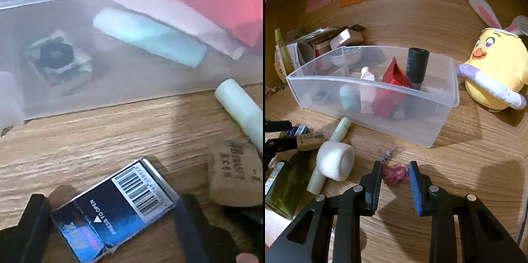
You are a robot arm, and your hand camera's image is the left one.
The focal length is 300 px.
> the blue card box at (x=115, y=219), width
2.7 cm
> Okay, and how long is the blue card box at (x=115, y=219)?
5.0 cm
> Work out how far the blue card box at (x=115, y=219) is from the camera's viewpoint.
12.0 cm
